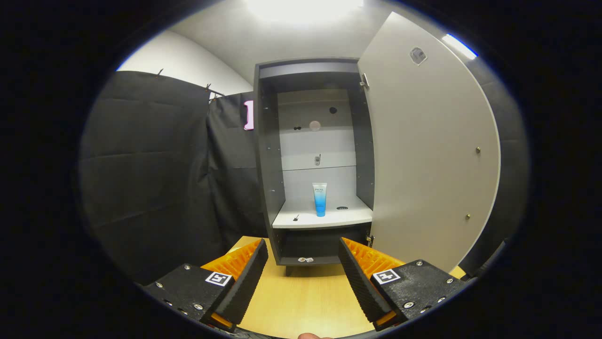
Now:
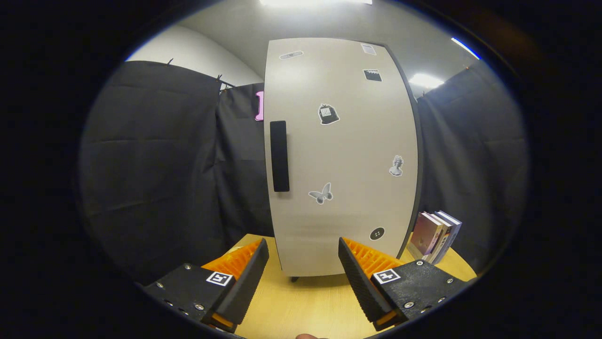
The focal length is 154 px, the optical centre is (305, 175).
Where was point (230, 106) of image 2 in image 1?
[220, 116]
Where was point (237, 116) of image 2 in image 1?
[227, 126]
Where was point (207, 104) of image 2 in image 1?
[198, 114]
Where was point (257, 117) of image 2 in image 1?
[246, 127]
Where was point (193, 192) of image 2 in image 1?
[189, 202]
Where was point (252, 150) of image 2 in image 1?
[244, 159]
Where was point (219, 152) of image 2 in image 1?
[211, 161]
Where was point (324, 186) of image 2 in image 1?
moved
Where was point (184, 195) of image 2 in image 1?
[181, 206]
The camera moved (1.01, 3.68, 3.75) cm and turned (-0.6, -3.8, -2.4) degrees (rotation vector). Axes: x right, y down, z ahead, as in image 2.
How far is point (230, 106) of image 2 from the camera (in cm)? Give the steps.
Same point in image 1: (220, 116)
Lens distortion: too large to triangulate
Depth by eye ~ 106.0 cm
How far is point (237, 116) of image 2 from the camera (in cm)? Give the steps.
Same point in image 1: (227, 126)
Lens distortion: too large to triangulate
Depth by eye ~ 106.4 cm
